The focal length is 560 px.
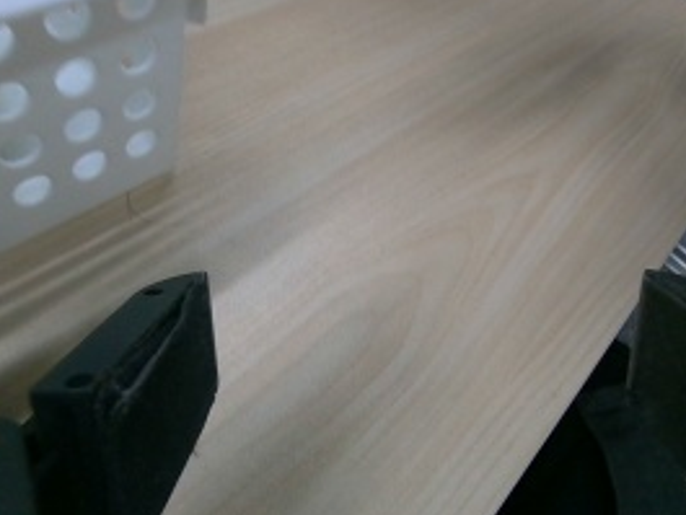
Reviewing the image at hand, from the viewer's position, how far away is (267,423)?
14.8 centimetres

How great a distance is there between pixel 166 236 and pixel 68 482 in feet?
0.376

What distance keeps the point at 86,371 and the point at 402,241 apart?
136 mm

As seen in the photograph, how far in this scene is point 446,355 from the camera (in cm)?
17.1

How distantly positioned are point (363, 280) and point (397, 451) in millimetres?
53

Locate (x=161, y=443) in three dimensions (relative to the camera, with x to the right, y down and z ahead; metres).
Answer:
(-0.024, 0.025, 0.075)

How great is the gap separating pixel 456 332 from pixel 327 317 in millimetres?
42

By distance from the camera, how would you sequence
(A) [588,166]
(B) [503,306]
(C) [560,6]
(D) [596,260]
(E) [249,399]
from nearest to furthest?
1. (E) [249,399]
2. (B) [503,306]
3. (D) [596,260]
4. (A) [588,166]
5. (C) [560,6]

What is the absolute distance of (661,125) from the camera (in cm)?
26.4

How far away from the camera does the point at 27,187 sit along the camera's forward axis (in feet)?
0.462

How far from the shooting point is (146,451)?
7.1 centimetres

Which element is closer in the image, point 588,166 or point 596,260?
point 596,260

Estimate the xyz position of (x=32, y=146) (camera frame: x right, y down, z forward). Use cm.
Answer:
(-7.0, -2.5, 13.1)

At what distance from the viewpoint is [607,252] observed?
0.693 ft

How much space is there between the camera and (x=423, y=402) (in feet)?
0.529

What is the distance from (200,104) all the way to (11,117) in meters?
0.087

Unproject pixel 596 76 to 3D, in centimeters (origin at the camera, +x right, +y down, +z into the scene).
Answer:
(12.8, -9.1, 27.4)

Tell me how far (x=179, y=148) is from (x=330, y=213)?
5.4cm

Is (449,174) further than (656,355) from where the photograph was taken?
Yes

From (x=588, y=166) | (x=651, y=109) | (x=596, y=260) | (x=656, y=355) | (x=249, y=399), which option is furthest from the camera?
(x=651, y=109)

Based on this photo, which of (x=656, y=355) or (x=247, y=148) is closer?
(x=656, y=355)

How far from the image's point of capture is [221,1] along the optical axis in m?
0.235

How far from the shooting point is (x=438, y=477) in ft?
0.495
